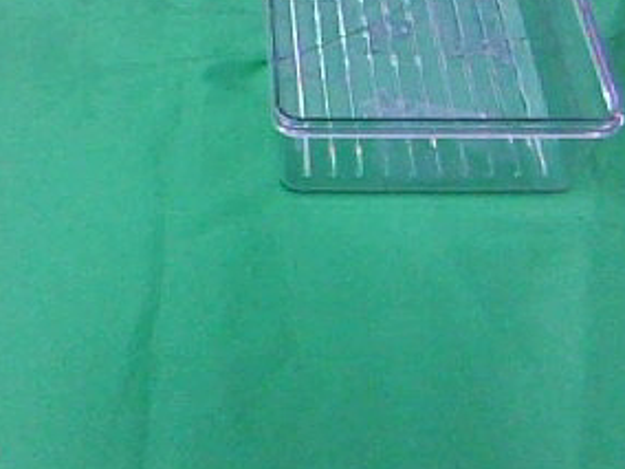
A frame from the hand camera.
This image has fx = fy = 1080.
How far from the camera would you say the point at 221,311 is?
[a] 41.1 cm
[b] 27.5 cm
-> a
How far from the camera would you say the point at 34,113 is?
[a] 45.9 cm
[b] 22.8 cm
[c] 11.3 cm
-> a
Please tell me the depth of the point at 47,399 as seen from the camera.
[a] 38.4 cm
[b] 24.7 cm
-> a
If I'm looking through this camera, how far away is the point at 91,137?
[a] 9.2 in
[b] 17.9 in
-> b
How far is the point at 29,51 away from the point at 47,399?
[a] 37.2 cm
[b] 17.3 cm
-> b
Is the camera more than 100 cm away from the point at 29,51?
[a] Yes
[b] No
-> b
